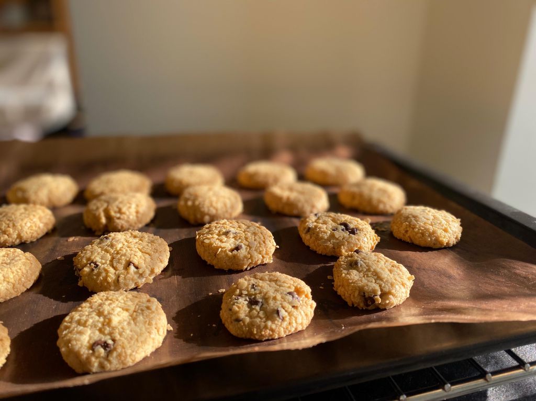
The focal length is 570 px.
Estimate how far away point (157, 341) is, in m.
0.272
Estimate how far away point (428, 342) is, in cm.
27.0
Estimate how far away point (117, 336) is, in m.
0.266
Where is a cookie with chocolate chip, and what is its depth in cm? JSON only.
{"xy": [112, 332], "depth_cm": 26.9}
